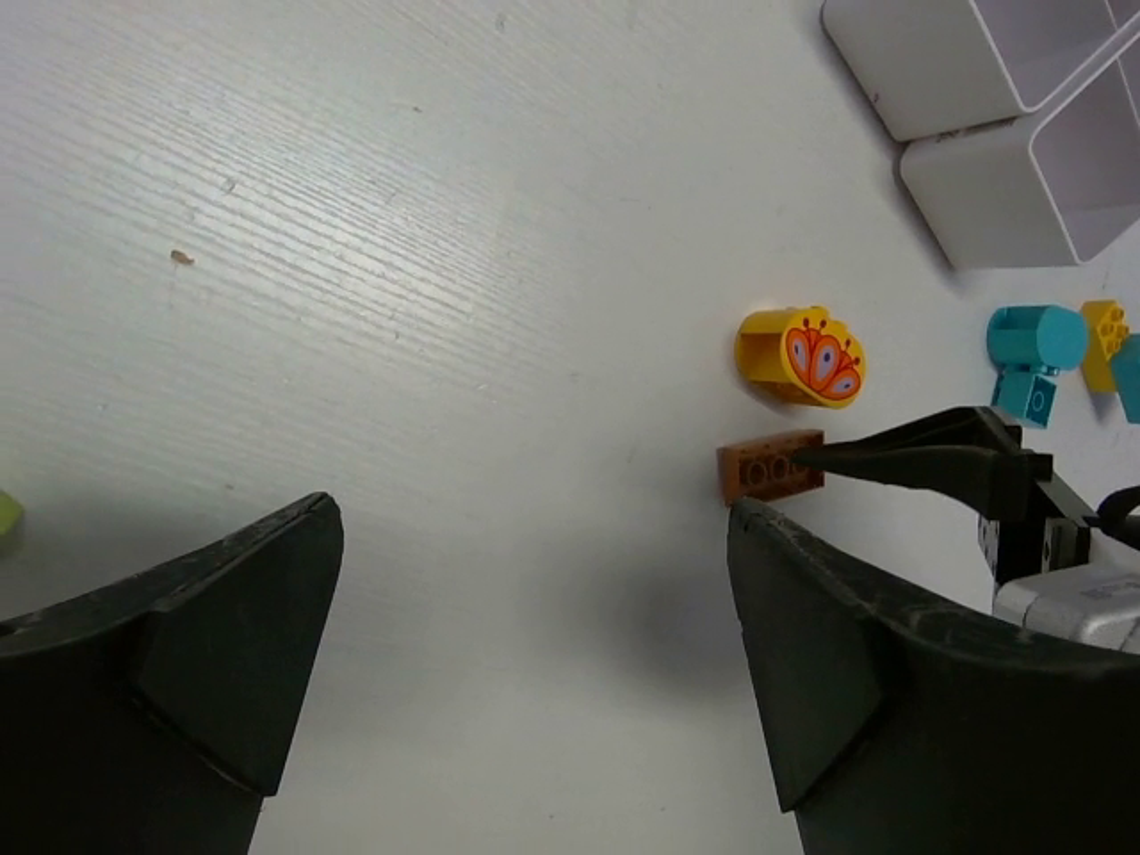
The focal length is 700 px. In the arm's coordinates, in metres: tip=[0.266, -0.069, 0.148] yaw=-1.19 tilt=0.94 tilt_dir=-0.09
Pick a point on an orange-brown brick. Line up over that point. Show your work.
Orange-brown brick: at (757, 471)
Where the gripper would land: (358, 452)
Error right in the picture ≈ 0.199 m
Error up in the picture ≈ -0.020 m
Picture right, in the arm's axes = (cos(yaw), sin(yaw)) = (cos(-1.19), sin(-1.19)) = (0.372, -0.928)
Picture up, in the arm's axes = (-sin(yaw), cos(yaw)) = (0.928, 0.372)
Move = error right * picture right + error up * picture up = 0.199 * (0.372, -0.928) + (-0.020) * (0.928, 0.372) = (0.055, -0.192) m
New position = tip + move = (0.266, -0.069) + (0.055, -0.192) = (0.321, -0.261) m
Length of the move = sqrt(0.055^2 + (-0.192)^2) = 0.200 m
Lined up already (within 0.02 m)? 0.200 >= 0.02, so no
